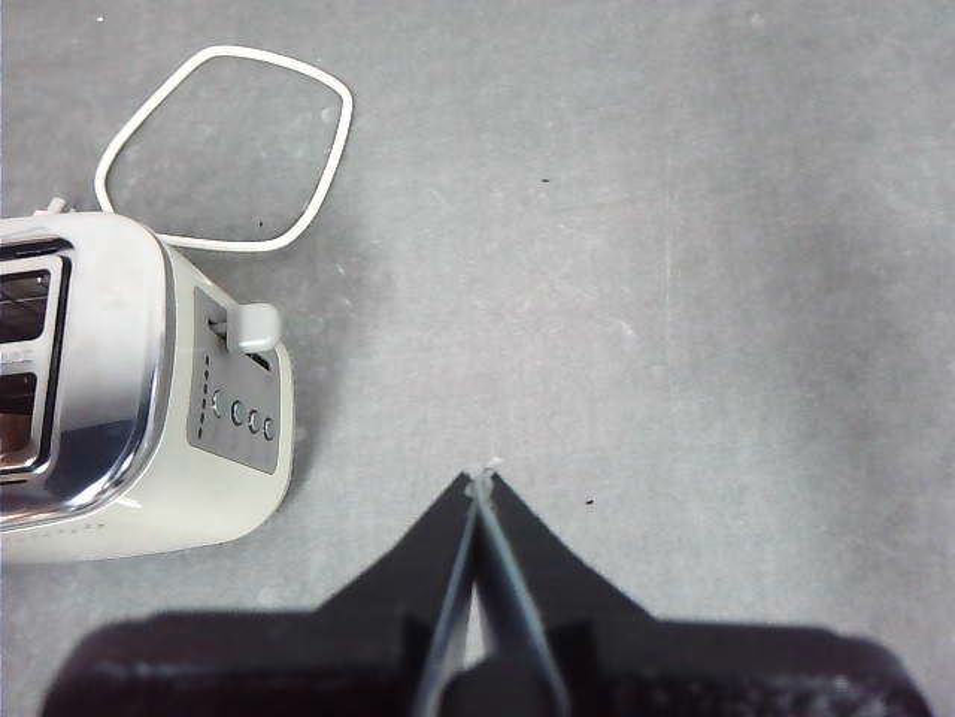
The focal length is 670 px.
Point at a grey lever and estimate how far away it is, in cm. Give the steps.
Location: (249, 324)
Edges: (211, 328), (281, 328)
Span in pixels = 281 − 211 = 70 px
Real span ≈ 3.5 cm
Distance from the camera = focal length × real span ÷ span in pixels = 670 × 3.5 ÷ 70 = 33.5 cm
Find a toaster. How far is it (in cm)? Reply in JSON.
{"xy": [136, 404], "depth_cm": 30.0}
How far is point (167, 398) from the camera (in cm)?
30.8
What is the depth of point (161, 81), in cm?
58.6
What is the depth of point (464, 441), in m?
0.463
